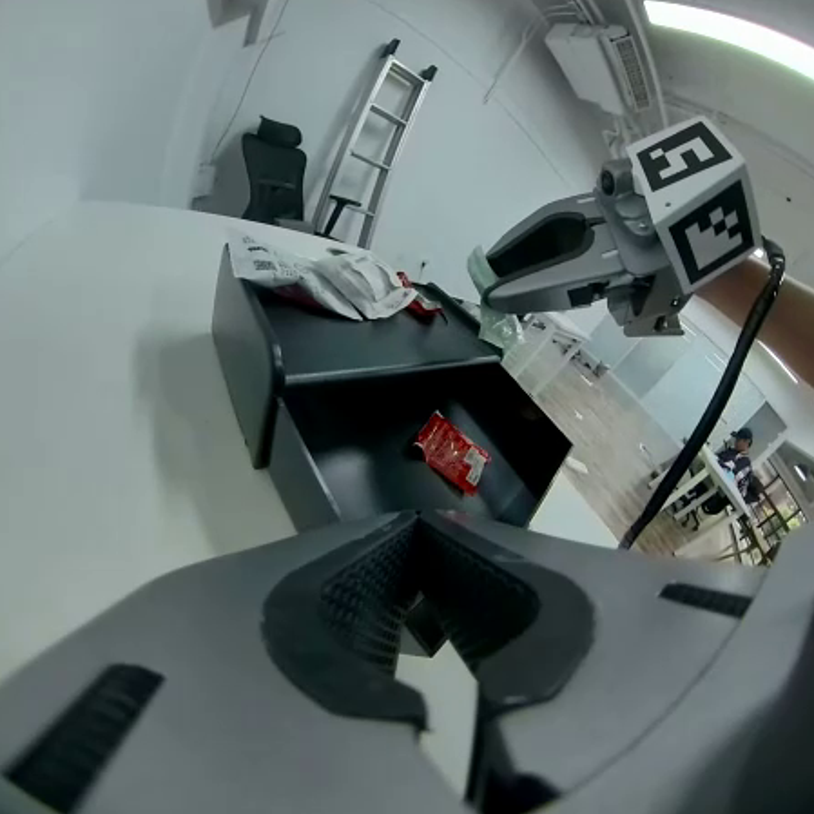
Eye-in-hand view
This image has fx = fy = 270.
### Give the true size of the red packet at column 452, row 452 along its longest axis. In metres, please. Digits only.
0.066

